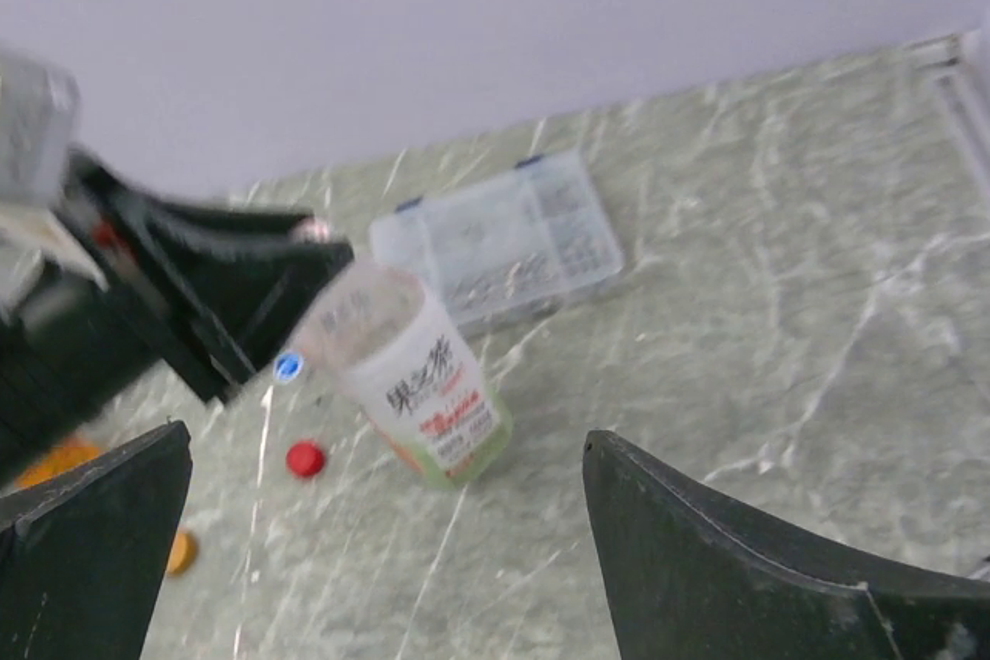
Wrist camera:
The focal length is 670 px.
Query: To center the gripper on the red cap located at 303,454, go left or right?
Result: left
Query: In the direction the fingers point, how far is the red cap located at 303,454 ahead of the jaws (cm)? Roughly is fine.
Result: ~23 centimeters
